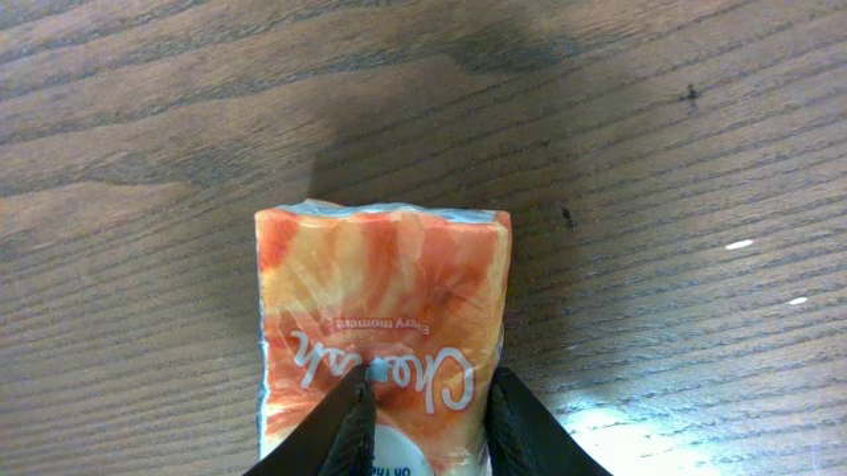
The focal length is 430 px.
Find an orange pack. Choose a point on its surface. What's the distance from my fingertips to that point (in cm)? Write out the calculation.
Where the fingertips would meet: pixel (422, 390), depth ≈ 9.5 cm
Orange pack: pixel (384, 273), depth ≈ 8.6 cm
Forward = object depth − fingertip depth = 8.6 − 9.5 = -0.9 cm
Right of the fingertips ≈ -0.7 cm
Down from the fingertips ≈ -2.7 cm
Total distance = √(forward² + right² + down²) = √((-0.9)² + (-0.7)² + (-2.7)²) = 2.9 cm
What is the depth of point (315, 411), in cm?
7.2
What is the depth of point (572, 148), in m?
0.102
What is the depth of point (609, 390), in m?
0.105
